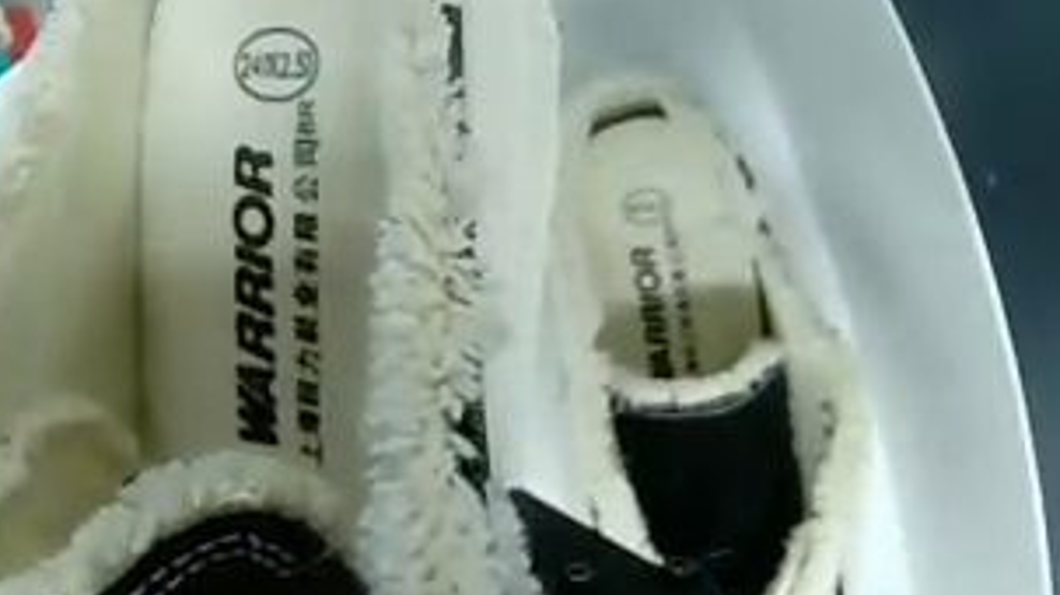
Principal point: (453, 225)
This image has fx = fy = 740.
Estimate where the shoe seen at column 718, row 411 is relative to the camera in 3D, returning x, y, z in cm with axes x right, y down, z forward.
(6.8, 4.9, 19.9)
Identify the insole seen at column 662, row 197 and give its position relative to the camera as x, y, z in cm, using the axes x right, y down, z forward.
(5.7, -1.3, 22.4)
